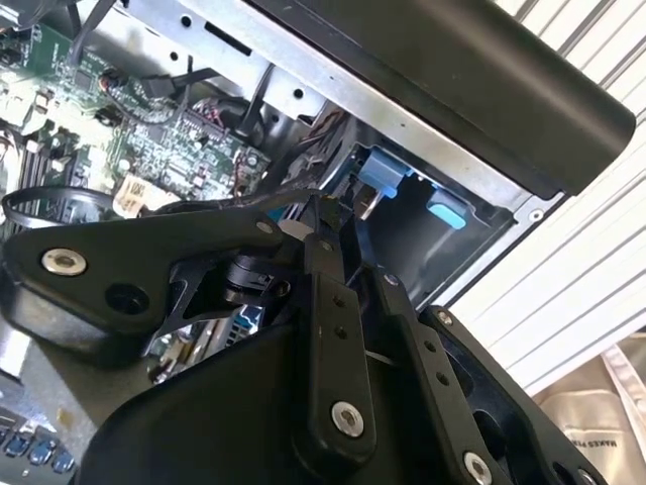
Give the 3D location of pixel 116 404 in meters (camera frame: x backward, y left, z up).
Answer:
(-0.062, 0.032, -0.025)

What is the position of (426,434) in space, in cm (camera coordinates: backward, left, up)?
(-6.9, -1.8, -3.3)

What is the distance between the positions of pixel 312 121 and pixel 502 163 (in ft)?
0.339

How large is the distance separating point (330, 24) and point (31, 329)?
0.108 meters

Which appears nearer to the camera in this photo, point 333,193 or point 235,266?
point 235,266

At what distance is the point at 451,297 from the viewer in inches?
6.90

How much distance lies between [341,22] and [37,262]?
3.99 inches

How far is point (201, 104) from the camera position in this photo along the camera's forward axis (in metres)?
0.283

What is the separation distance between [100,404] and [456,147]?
12.4 cm

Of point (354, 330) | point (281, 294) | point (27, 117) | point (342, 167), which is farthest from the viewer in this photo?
point (27, 117)

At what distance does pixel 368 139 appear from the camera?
0.513ft

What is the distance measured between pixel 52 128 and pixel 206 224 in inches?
11.28

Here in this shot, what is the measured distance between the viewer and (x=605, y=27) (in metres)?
0.255

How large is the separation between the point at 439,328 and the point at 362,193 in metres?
0.075

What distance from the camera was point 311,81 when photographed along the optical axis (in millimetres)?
129

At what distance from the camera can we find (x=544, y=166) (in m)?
0.136

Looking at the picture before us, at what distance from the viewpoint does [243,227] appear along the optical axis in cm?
10.3

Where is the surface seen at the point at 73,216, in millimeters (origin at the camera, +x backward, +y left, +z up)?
(-348, 218, 22)

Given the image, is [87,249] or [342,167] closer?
[87,249]

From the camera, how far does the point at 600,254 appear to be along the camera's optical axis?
1.120ft

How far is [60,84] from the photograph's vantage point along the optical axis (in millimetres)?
287

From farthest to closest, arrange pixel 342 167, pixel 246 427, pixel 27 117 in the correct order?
pixel 27 117 > pixel 342 167 > pixel 246 427

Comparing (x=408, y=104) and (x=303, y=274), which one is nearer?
(x=303, y=274)
